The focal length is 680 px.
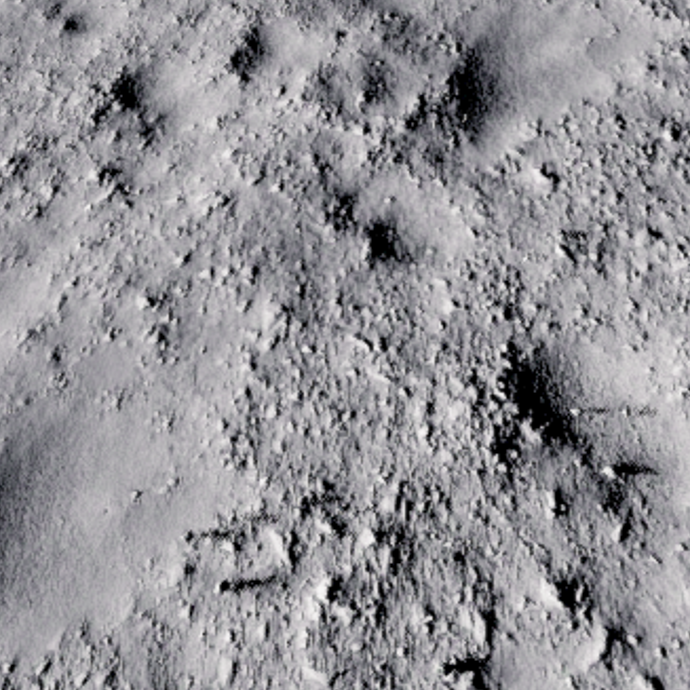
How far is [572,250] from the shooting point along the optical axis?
379 cm

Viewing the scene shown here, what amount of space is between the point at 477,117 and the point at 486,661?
315cm

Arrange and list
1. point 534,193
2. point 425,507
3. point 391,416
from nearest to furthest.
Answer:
1. point 425,507
2. point 391,416
3. point 534,193

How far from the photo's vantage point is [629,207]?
12.4ft

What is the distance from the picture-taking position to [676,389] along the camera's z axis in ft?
11.0

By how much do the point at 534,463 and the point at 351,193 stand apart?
2071 millimetres

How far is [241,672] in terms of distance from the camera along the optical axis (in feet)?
11.3

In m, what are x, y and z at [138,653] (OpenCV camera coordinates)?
(-0.94, 1.38, 3.61)

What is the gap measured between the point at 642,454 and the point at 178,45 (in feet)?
15.7

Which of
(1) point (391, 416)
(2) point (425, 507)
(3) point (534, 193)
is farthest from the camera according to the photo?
(3) point (534, 193)

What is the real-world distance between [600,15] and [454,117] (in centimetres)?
142

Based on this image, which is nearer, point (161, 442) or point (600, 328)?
point (600, 328)

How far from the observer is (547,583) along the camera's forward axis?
3.20m

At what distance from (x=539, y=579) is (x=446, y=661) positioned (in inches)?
20.8

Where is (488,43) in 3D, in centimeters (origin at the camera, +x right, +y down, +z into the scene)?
(107, -226, 466)

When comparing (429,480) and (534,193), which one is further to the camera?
(534,193)

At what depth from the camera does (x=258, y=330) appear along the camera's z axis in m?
4.15

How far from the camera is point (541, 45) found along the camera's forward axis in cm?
452

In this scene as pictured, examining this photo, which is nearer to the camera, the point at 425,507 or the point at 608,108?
the point at 425,507

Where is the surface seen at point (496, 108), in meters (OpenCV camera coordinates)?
(1.05, -1.64, 4.37)

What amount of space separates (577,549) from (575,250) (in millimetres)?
1597

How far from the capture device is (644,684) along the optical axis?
296cm

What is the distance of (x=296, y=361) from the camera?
4002mm
